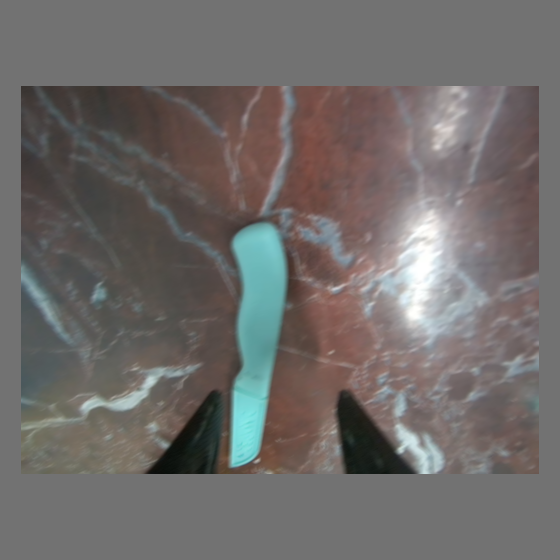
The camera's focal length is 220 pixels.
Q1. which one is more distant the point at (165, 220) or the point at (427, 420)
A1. point at (427, 420)

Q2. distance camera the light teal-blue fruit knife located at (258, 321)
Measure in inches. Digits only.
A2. 3.7

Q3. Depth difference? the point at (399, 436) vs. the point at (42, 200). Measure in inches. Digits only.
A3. 2.0

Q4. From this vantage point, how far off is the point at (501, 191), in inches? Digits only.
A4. 2.8

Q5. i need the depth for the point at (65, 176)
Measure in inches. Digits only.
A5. 3.1

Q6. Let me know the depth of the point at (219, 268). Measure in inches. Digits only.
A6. 3.6

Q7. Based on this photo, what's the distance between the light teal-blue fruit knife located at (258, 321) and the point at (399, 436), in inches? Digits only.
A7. 4.7

